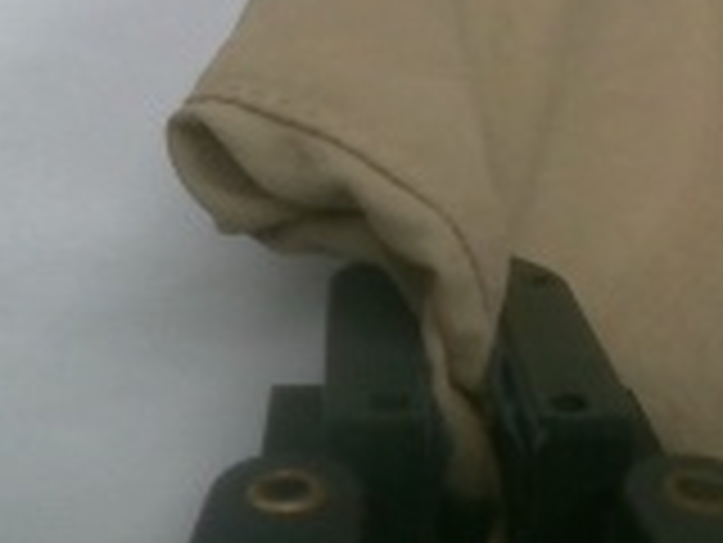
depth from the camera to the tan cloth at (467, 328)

Close to 9.0 cm.

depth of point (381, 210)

Close to 8.9 cm.

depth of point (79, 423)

Close to 10.5 cm.

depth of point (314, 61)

Close to 9.3 cm.

